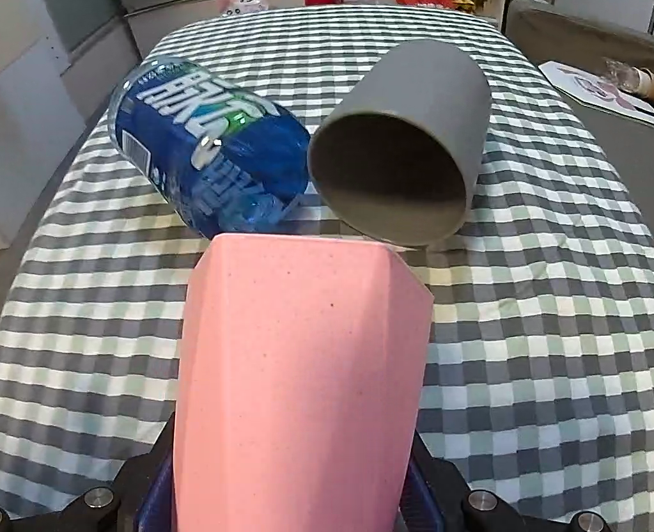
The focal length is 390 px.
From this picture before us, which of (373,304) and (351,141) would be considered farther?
(351,141)

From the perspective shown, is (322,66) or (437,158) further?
(322,66)

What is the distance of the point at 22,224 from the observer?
97.9 centimetres

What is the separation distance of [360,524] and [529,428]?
9.2 centimetres

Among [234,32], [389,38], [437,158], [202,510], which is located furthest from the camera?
[234,32]

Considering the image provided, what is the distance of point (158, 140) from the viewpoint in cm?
15.6

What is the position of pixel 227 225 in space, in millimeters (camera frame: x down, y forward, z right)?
(-18, 170, -43)

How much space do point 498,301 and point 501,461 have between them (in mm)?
69

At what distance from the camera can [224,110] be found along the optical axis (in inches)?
5.74

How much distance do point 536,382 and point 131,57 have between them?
2.072m

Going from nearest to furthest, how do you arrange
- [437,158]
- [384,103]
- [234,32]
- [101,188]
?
[384,103]
[437,158]
[101,188]
[234,32]

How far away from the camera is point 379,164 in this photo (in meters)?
0.193

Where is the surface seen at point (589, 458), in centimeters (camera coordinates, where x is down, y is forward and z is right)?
(7.2, 11.9, 10.9)

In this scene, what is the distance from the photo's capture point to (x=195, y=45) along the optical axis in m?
0.364

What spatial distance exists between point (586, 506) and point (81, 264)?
27.1 centimetres

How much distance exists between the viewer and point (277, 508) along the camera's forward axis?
6.8cm

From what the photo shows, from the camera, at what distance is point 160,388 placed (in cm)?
14.6

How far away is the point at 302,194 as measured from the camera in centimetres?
19.5

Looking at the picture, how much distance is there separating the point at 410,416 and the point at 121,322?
141 millimetres

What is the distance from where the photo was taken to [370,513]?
2.92 inches

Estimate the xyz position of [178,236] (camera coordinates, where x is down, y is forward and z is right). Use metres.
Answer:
(-0.017, 0.196, -0.077)

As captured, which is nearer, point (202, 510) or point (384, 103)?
point (202, 510)

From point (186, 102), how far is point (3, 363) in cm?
16.5
